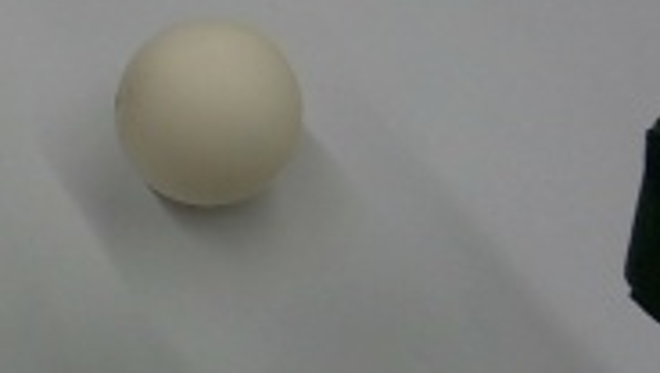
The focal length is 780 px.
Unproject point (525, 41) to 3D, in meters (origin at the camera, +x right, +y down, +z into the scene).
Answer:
(0.053, -0.041, 0.227)

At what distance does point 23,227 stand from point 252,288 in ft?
0.167

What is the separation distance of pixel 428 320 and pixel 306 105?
58 millimetres

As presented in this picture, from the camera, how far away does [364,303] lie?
176 millimetres

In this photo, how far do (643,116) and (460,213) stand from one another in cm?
6.5

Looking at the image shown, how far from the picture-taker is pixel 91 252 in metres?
0.163

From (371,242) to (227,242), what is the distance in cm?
3.3

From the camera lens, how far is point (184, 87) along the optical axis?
14.7 centimetres

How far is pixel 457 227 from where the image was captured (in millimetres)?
192

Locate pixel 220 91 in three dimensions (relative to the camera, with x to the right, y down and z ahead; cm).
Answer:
(-2.1, -1.8, 14.7)

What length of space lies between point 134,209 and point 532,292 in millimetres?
91

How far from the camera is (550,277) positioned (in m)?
0.192

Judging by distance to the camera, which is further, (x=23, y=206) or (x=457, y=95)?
(x=457, y=95)

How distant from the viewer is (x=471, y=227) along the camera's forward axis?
7.59 inches

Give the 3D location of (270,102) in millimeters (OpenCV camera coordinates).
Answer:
(-12, -17, 153)

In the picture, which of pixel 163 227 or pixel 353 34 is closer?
pixel 163 227

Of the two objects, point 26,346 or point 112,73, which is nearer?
point 26,346

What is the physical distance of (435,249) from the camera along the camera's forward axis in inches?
7.37

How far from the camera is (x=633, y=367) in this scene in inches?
7.36

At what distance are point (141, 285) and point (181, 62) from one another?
4.8 cm

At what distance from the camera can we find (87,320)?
0.156 metres

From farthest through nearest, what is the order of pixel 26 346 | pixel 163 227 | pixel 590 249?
1. pixel 590 249
2. pixel 163 227
3. pixel 26 346

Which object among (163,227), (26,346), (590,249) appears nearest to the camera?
(26,346)
